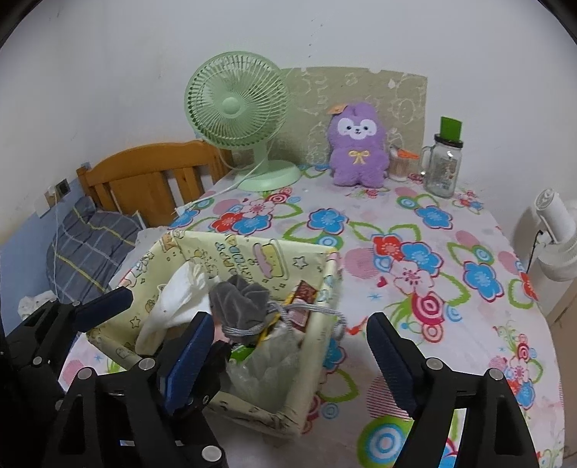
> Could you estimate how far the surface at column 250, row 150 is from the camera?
Approx. 68.0 centimetres
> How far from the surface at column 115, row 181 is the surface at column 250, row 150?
Approx. 67.9 centimetres
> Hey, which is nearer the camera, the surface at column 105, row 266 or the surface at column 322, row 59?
The surface at column 322, row 59
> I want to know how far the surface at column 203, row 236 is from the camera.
Approx. 24.0 centimetres
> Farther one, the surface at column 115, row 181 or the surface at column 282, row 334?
The surface at column 115, row 181
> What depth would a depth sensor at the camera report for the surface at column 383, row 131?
Approx. 49.8 centimetres
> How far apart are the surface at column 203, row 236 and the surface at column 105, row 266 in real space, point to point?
Approx. 73.2 centimetres
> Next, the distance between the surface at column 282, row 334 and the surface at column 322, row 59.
Approx. 61.7 centimetres
